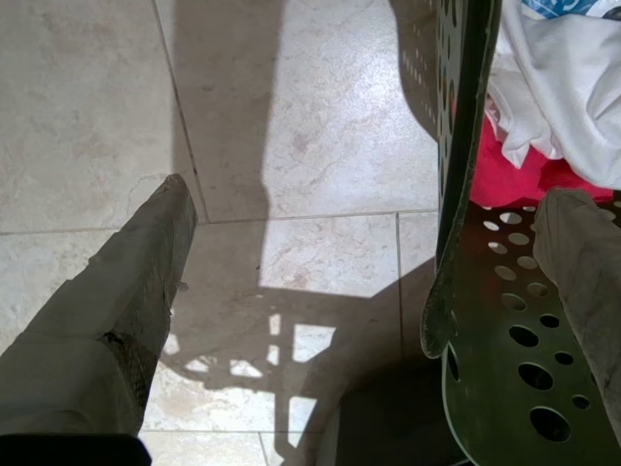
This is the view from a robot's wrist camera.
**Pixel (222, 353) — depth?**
Depth: 0.656 m.

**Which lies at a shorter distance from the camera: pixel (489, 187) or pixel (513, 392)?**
Closer: pixel (513, 392)

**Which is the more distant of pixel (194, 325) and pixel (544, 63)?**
Pixel (194, 325) is further.

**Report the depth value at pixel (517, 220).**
About 0.379 m from the camera.

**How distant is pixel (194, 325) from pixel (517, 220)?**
0.435 m

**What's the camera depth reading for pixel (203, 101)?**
0.490 m, roughly.

